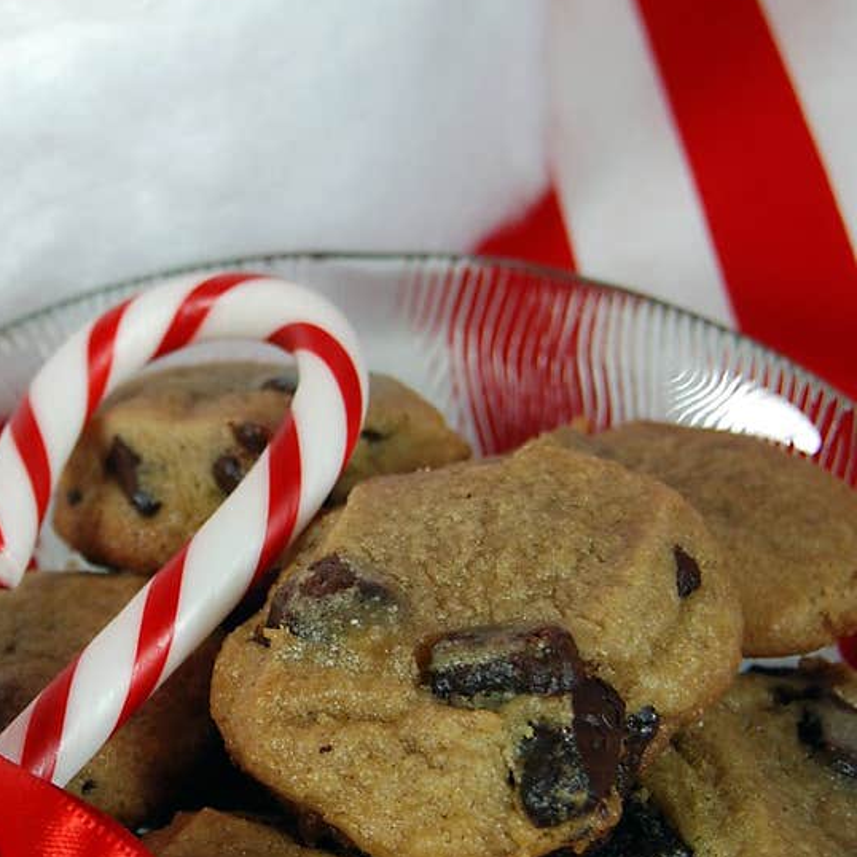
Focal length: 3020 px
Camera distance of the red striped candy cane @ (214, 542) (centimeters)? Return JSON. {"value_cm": 35.0}
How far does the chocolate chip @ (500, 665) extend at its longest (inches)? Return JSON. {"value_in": 0.7}
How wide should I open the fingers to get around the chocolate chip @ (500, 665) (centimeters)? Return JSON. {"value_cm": 0.8}
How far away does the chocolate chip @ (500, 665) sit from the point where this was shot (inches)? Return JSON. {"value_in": 12.8}
